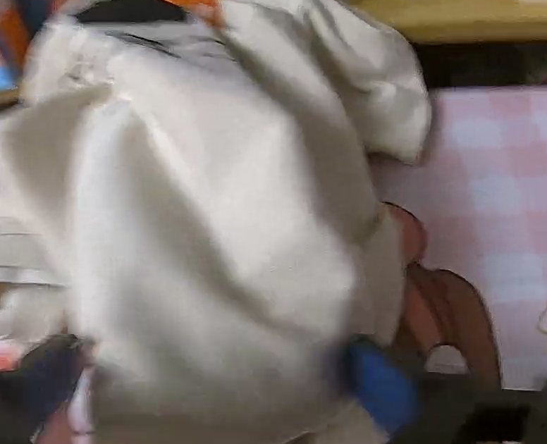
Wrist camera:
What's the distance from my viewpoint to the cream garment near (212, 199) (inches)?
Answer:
6.6 inches
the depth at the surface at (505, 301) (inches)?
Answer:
8.2 inches
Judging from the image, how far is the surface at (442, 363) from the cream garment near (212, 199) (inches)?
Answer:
4.3 inches
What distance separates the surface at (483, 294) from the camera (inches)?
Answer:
8.4 inches
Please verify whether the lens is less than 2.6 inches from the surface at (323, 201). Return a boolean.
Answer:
False
